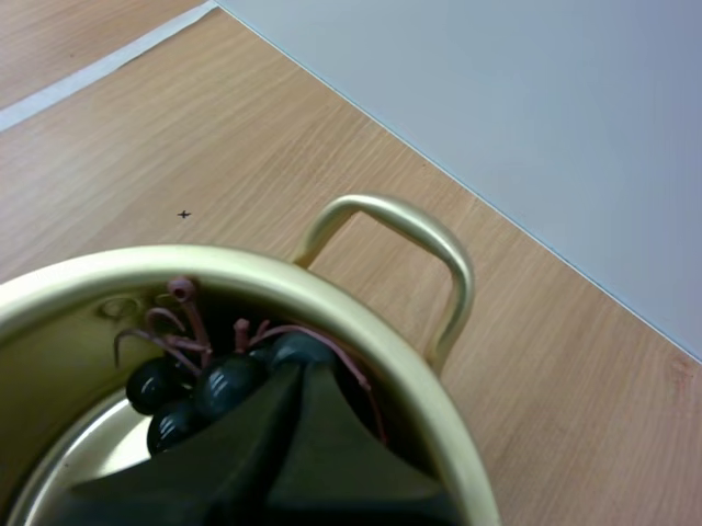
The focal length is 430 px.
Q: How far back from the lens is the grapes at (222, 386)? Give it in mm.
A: Looks like 108 mm.
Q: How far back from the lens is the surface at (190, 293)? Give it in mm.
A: Looks like 120 mm.
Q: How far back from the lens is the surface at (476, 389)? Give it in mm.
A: Looks like 189 mm.
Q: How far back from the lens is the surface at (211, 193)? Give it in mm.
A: Looks like 212 mm.
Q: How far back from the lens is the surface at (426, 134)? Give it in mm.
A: Looks like 247 mm.
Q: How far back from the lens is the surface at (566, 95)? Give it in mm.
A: Looks like 279 mm.
